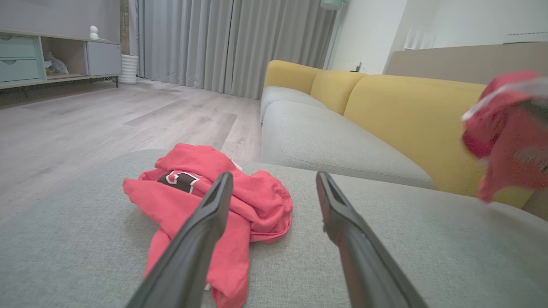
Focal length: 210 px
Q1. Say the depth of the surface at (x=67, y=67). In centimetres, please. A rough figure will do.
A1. 190 centimetres.

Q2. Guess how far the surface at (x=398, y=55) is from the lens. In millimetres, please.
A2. Estimated at 1599 millimetres.

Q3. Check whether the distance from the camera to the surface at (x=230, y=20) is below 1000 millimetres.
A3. Nope

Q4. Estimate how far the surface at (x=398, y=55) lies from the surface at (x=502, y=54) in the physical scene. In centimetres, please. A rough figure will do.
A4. Best guess: 83 centimetres.

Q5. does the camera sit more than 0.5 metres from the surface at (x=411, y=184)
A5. Yep

